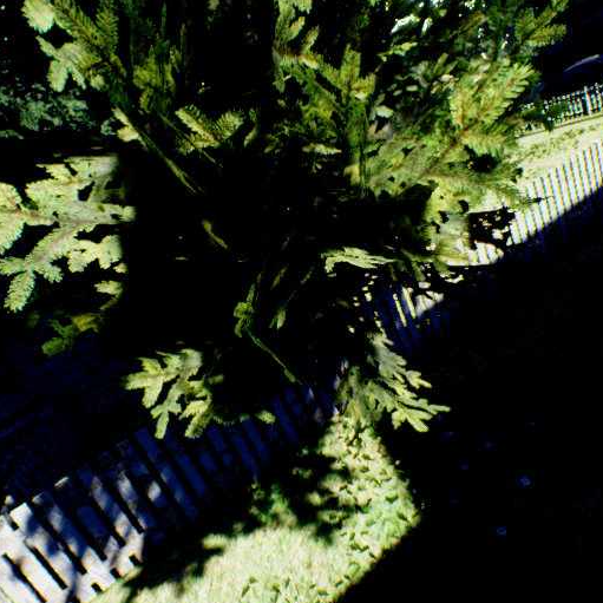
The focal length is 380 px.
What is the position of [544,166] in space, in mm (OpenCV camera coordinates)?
(8146, -4564, 12996)

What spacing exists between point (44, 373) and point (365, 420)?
6711 millimetres

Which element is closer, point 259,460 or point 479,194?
point 479,194

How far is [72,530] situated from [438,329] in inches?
219

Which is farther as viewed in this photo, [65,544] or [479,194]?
[65,544]

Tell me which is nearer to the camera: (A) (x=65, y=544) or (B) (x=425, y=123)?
(B) (x=425, y=123)

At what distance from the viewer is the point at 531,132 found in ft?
63.8

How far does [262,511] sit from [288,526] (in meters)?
0.45

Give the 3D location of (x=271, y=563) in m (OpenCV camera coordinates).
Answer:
(-0.32, 2.67, 4.01)

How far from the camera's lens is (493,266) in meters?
5.04

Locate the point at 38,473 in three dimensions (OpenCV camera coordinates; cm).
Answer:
(-390, 254, 551)

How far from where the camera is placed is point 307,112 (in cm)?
327

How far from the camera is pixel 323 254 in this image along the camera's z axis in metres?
2.79

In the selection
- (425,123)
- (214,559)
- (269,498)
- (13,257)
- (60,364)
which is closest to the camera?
(13,257)

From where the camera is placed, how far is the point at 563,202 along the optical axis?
737 cm

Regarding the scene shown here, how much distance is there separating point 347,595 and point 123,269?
3.47 m

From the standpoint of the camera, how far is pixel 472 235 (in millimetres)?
4425

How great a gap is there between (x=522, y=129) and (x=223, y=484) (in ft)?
74.1

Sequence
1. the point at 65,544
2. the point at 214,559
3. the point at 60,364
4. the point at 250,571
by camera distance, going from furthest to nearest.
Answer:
1. the point at 60,364
2. the point at 65,544
3. the point at 214,559
4. the point at 250,571

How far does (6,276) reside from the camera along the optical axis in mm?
2790

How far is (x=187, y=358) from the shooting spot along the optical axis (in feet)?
11.8

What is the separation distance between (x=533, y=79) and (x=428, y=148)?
1317 mm

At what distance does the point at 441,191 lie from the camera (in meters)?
2.97
